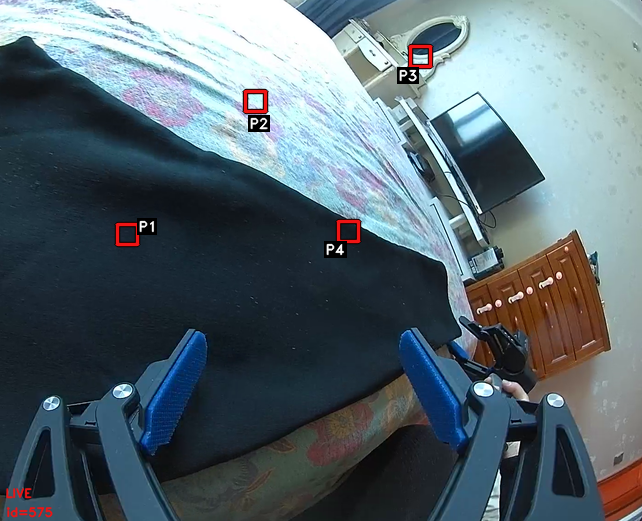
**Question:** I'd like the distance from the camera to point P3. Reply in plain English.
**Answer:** The camera's distance to point P3 comes out to 2113mm.

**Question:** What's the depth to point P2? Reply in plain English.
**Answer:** The camera's distance to point P2 comes out to 306mm.

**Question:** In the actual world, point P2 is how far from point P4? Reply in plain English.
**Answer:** The 3D distance between point P2 and point P4 comes to 201mm.

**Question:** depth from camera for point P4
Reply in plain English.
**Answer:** Point P4 lies at roughly 275mm from the camera.

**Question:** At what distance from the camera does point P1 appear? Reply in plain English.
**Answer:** Point P1 appears at a camera distance of 122mm.

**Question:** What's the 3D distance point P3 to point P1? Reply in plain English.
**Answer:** A string stretched from point P3 to point P1 would measure 3005mm.

